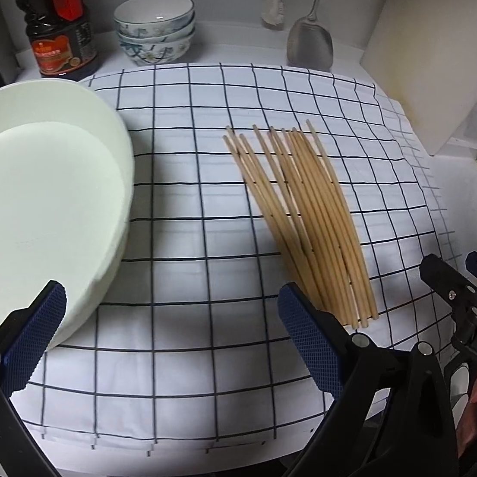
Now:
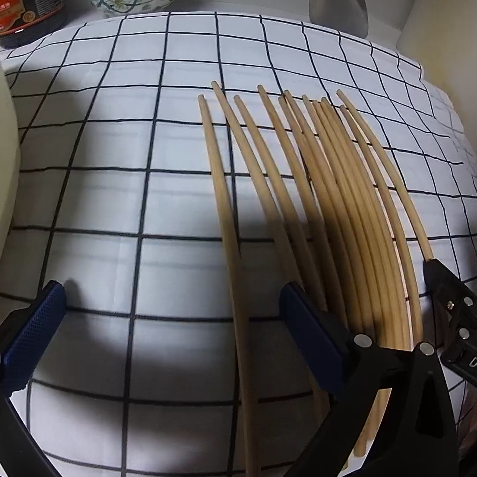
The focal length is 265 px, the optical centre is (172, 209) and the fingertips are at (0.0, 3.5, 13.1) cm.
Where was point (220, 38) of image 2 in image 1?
[226, 87]
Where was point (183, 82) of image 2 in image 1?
[208, 124]
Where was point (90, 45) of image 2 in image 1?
[135, 92]
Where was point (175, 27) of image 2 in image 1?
[194, 78]
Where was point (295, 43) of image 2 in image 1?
[277, 85]
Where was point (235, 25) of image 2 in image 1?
[235, 75]
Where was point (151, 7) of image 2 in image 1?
[173, 59]
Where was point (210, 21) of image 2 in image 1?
[217, 72]
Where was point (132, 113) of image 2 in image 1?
[181, 148]
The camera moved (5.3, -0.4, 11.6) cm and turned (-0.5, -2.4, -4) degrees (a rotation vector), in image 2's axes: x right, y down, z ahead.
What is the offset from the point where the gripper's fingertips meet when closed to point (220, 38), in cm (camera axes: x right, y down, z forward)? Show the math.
In image 1: (226, 87)
Lens distortion: too large to triangulate
Estimated depth ≈ 20.3 cm
Right of the camera ≈ 4.4 cm
Down from the camera ≈ -15.6 cm
From the fingertips = (right, down, depth) − fingertips = (4.4, -15.6, 20.3) − (0.0, 3.5, 13.1) = (4.4, -19.1, 7.2) cm
Would closing now pinch that exact spot? no
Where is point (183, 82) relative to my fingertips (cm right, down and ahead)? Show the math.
In image 1: (208, 124)
Lens distortion: large, but it has little effect on this depth
Without the rotation = (208, 124) rotated by (0.5, 2.4, 4) degrees = (225, 124)
Parallax in x = 225 − 183 = 42 px
Pixels from centre = 225 − 172 = 53 px
Depth = (focal length × move right − pixels from centre × move ahead) ÷ parallax = (265 × 5.3 − 53 × 11.6) ÷ 42 = (1404.5 − 614.8) ÷ 42 = 789.7 ÷ 42 = 18.8 cm
Right of the camera ≈ 0.9 cm
Down from the camera ≈ -9.9 cm
From the fingertips = (right, down, depth) − fingertips = (0.9, -9.9, 18.8) − (0.0, 3.5, 13.1) = (0.9, -13.4, 5.7) cm
Would closing now pinch that exact spot? no
